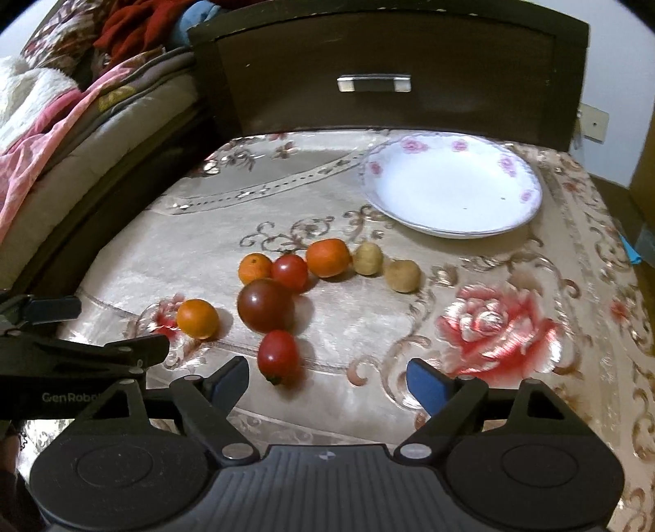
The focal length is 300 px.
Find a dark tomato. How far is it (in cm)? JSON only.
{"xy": [265, 305], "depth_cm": 19.4}
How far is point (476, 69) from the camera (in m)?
0.252
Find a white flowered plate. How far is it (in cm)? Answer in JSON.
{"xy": [452, 190], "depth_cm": 27.0}
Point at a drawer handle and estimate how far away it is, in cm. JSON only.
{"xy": [373, 83], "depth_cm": 29.9}
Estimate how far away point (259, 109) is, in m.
0.384
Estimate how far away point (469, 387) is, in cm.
8.2
